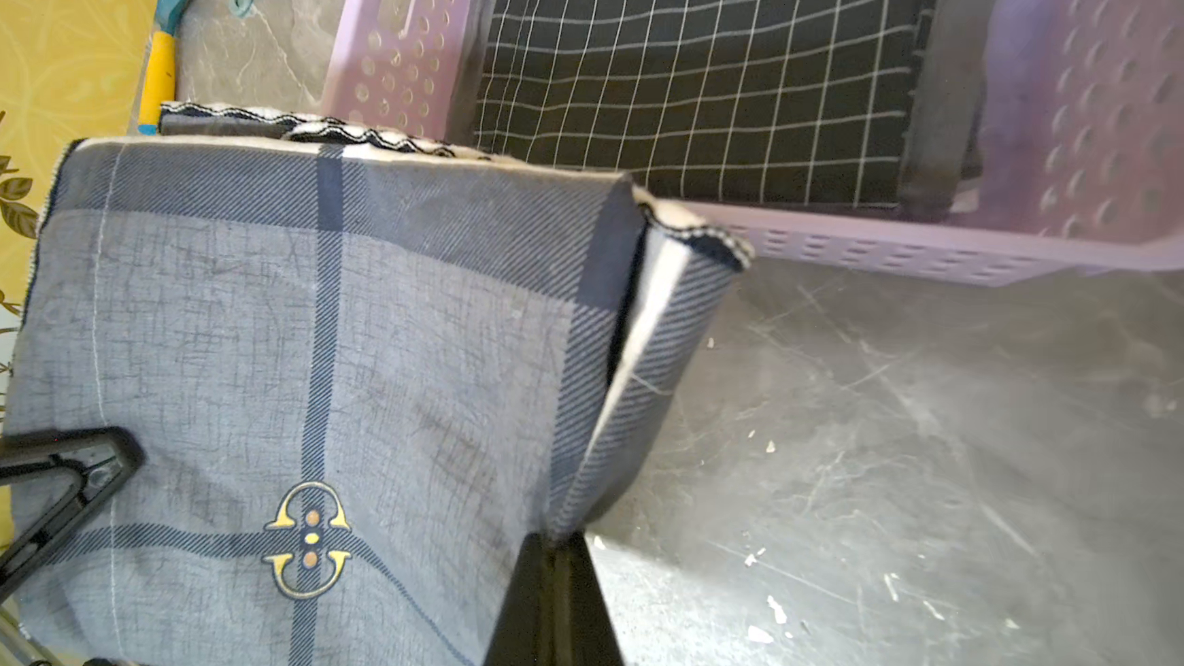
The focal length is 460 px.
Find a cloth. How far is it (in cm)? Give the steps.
Position in the image: (701, 45)
Edge pixels: (493, 21), (914, 49)
Apparent size = √((914 - 493)² + (49 - 21)²) = 422 px
Real size ≈ 22.4 cm
Distance = focal length × real size / apparent size = 460 × 22.4 / 422 = 24.4 cm
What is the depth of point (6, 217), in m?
0.473
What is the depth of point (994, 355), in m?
0.193
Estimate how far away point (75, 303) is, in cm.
16.3
